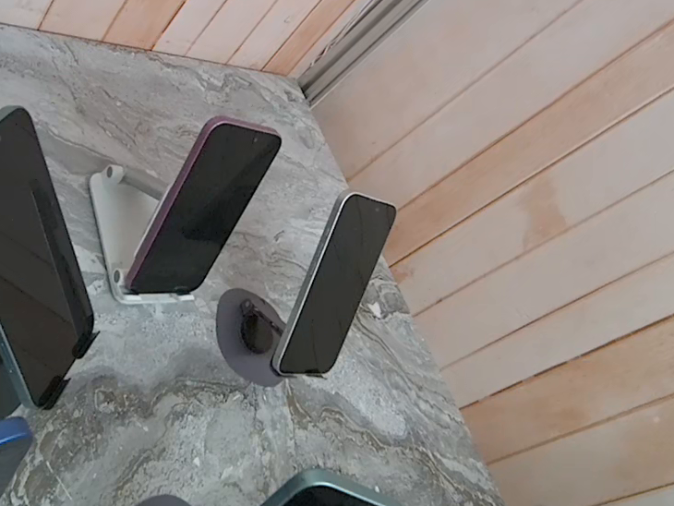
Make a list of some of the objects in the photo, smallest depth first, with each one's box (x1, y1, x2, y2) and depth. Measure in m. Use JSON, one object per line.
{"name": "black smartphone", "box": [125, 117, 282, 295], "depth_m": 0.436}
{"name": "black smartphone", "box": [272, 192, 396, 375], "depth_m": 0.486}
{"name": "white phone stand", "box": [89, 164, 194, 305], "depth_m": 0.518}
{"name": "round grey phone stand", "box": [216, 288, 284, 387], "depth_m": 0.551}

